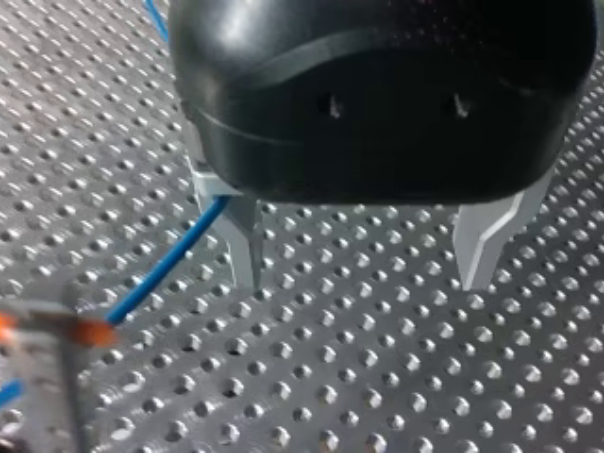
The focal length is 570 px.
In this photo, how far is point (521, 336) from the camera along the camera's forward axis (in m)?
0.287

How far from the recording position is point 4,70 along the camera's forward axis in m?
0.363

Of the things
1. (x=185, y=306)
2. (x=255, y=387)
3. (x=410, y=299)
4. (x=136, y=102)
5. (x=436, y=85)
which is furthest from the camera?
(x=136, y=102)

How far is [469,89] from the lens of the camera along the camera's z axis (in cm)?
7.6

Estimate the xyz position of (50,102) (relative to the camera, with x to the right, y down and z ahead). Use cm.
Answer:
(-15.0, -7.4, 35.0)

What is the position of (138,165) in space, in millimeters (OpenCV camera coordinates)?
(-91, -34, 324)

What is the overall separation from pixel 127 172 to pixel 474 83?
271 millimetres

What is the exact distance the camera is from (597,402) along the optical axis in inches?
10.39

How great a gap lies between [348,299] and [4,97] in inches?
9.24

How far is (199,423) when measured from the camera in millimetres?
227

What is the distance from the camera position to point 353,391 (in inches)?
9.74

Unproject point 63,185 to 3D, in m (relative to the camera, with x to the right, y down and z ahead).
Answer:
(-0.124, -0.021, 0.303)

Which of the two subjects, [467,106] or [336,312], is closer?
[467,106]

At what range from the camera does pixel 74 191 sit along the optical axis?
11.89 inches

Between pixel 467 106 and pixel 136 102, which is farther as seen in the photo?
pixel 136 102

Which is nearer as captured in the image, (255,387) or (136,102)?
(255,387)

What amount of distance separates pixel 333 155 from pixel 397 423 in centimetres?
18.9

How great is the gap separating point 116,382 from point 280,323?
0.246ft

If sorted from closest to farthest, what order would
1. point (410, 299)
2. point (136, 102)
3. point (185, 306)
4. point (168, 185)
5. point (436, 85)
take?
point (436, 85)
point (185, 306)
point (410, 299)
point (168, 185)
point (136, 102)

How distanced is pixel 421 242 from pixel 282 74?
25.7 cm

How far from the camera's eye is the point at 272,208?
31.8 centimetres

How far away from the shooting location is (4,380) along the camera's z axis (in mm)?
227

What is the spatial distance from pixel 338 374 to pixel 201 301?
72mm
